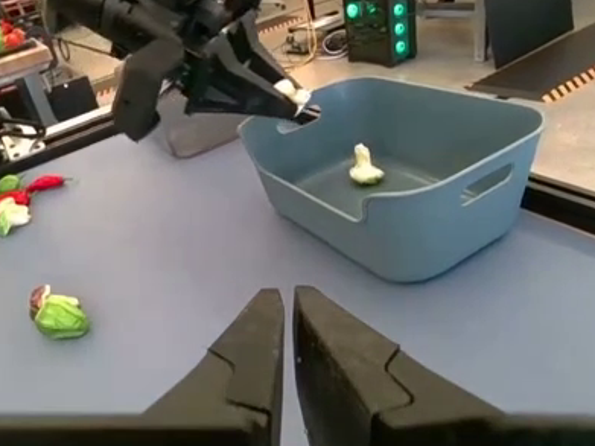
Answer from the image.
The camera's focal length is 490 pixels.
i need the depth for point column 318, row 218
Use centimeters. About 37.6 centimeters.
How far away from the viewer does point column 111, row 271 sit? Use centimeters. About 41.2 centimeters.
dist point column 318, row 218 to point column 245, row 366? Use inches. About 12.2 inches.
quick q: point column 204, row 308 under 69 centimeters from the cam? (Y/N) Y.
